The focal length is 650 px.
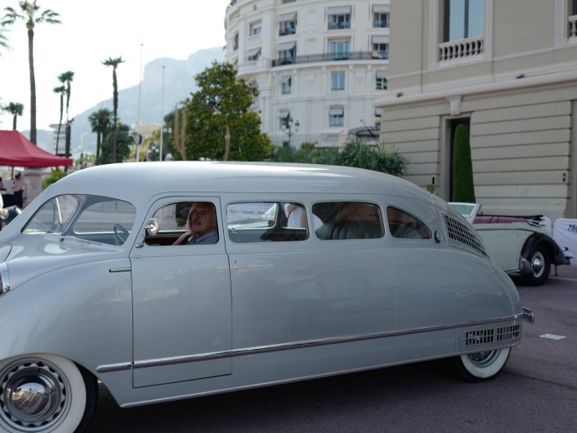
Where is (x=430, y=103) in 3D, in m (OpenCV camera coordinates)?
(4.82, -3.83, 22.31)

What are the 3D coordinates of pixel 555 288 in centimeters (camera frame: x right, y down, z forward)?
(480, 130, 1196)

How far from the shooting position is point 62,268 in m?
3.87

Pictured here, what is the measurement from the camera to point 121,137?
74326mm

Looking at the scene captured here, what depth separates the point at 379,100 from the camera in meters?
24.1

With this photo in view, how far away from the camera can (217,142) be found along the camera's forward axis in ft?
133

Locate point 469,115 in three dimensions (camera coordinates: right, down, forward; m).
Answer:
(5.80, -3.25, 21.22)

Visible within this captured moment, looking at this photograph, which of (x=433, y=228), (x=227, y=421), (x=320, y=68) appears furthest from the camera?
(x=320, y=68)

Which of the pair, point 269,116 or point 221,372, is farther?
point 269,116

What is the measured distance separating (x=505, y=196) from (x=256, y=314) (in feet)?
55.9

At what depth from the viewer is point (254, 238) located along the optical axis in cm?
459

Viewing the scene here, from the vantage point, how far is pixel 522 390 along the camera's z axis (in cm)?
553

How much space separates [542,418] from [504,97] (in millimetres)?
16695

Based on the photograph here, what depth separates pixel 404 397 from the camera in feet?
17.2

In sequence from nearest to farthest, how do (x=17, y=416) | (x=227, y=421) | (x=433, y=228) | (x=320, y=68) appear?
(x=17, y=416)
(x=227, y=421)
(x=433, y=228)
(x=320, y=68)

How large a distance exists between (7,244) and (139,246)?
3.87 feet

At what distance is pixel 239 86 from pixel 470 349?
124 ft

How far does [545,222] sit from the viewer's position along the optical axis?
14.8 meters

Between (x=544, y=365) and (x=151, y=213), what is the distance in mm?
4251

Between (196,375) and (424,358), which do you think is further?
(424,358)

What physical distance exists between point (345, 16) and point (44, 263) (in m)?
68.7

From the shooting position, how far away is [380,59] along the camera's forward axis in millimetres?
67139

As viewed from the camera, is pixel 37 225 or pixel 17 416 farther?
pixel 37 225
